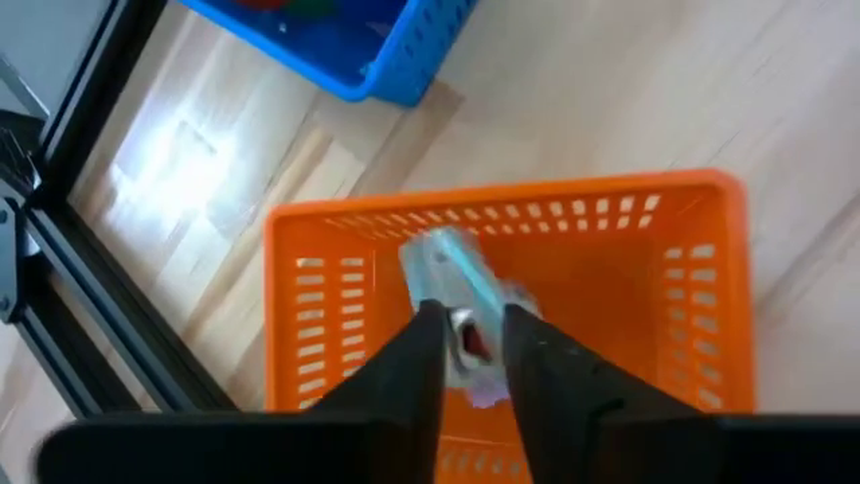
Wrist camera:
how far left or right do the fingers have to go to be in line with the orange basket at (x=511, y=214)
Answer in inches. Right 0.6 inches.
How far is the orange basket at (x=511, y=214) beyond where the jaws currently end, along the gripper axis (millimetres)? 46 millimetres.
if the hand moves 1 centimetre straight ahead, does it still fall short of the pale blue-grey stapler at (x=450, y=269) Yep.
